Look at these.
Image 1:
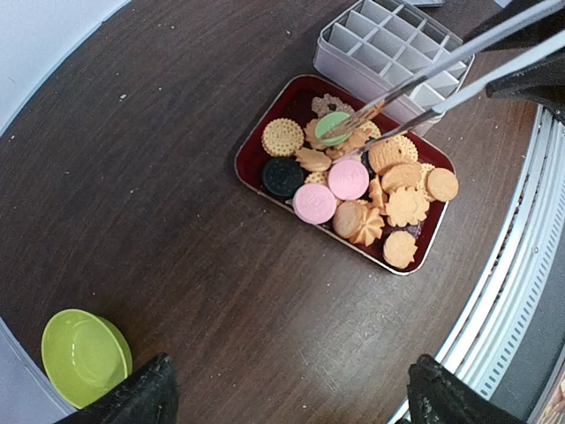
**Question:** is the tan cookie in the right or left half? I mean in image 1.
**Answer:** Right.

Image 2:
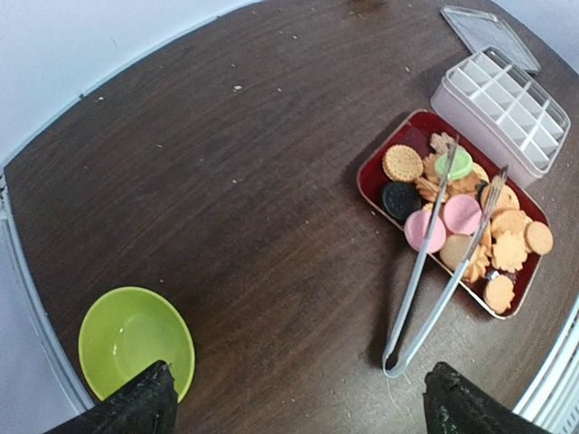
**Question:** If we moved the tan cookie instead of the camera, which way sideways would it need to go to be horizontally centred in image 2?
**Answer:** Left.

